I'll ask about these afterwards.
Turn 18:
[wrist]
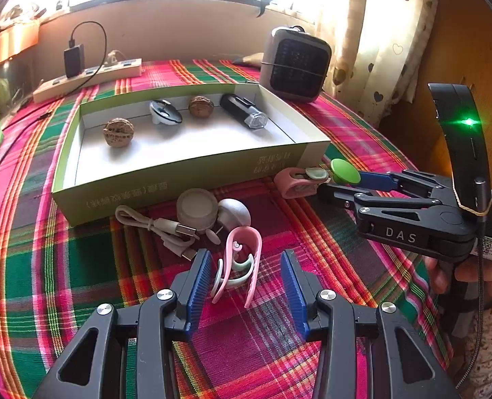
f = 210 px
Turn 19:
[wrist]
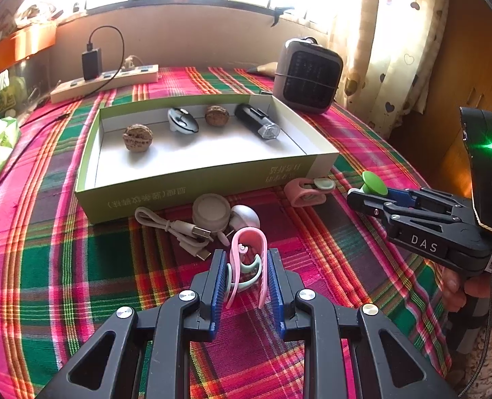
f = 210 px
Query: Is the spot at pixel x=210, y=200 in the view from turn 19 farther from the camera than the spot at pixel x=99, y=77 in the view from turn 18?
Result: no
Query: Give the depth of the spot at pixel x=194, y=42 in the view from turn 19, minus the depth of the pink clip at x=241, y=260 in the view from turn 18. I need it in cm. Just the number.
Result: 34.1
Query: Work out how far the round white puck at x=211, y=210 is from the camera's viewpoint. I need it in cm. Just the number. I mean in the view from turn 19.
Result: 14.4
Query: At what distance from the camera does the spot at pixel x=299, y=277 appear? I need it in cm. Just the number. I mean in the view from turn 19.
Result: 8.9
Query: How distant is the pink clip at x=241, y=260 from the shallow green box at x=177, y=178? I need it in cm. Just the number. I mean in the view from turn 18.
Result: 6.8
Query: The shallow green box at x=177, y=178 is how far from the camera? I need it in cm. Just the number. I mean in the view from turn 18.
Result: 13.4
